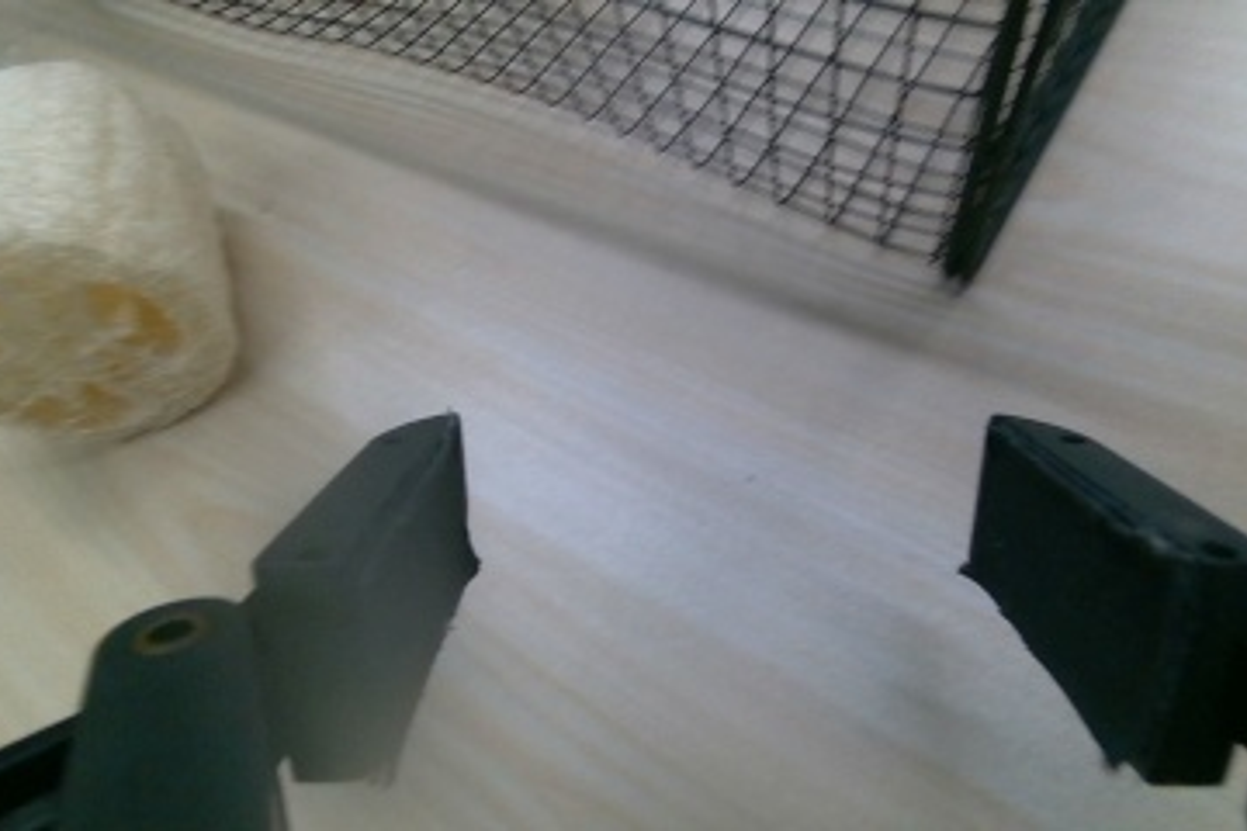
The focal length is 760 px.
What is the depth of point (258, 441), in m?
0.183
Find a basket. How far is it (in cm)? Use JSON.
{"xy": [822, 105], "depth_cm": 20.2}
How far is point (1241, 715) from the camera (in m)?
0.068
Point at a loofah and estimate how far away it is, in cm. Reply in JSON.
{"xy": [67, 261], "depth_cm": 14.5}
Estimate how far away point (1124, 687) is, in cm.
7.4
